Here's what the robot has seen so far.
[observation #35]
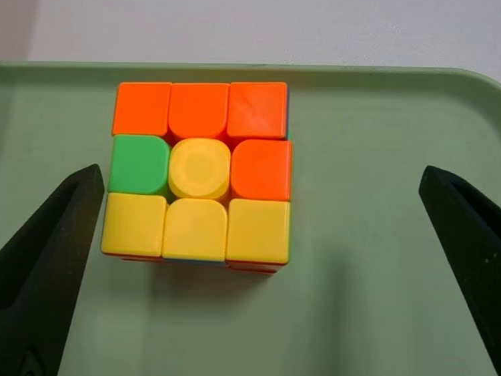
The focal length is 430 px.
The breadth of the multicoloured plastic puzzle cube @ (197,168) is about 5.4 cm.
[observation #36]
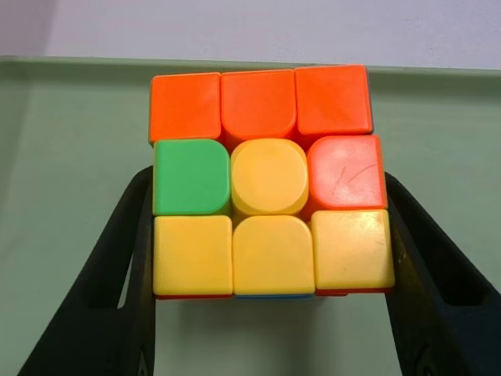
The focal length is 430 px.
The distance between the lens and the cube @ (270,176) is 10.8 cm.
